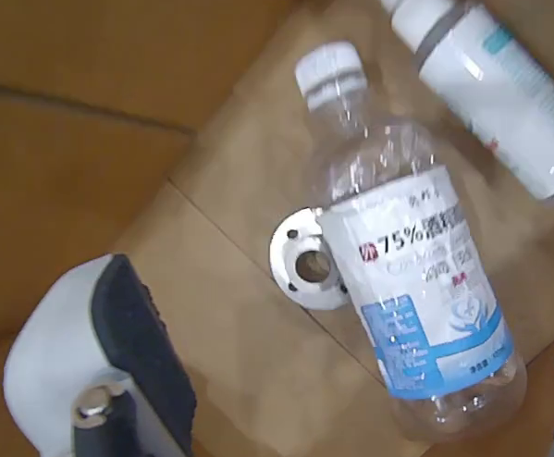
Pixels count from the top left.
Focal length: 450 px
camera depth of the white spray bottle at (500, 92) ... 6.9 inches.
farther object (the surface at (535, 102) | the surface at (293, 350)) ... The surface at (293, 350).
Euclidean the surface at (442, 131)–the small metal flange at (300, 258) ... 4.0 inches.
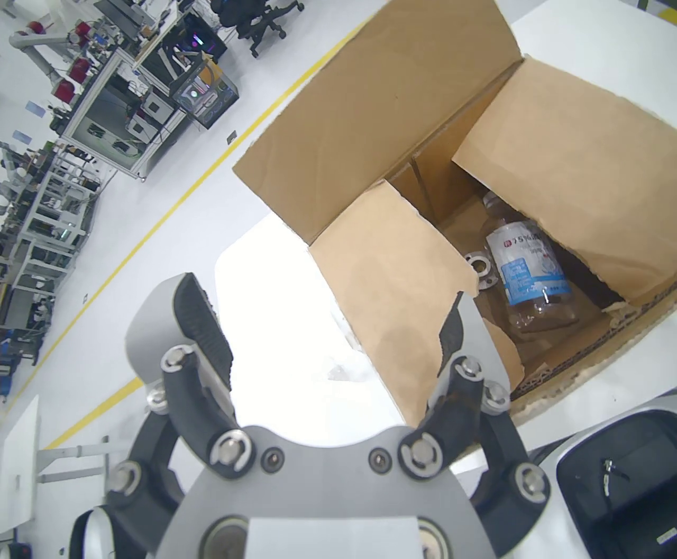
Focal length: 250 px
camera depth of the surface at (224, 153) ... 82.0 inches.
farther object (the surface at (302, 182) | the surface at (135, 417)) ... The surface at (135, 417).
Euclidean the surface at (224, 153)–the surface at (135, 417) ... 83.1 inches.
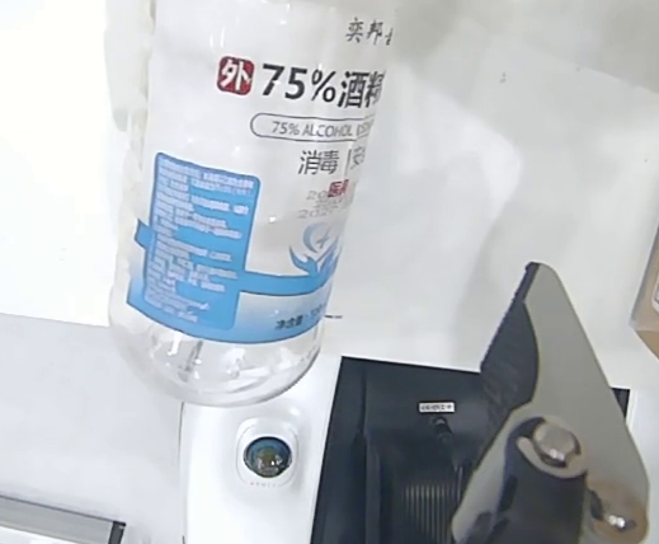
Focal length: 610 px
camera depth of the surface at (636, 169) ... 8.8 inches.
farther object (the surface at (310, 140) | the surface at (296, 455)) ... The surface at (296, 455).
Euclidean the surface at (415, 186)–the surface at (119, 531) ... 46.2 inches.
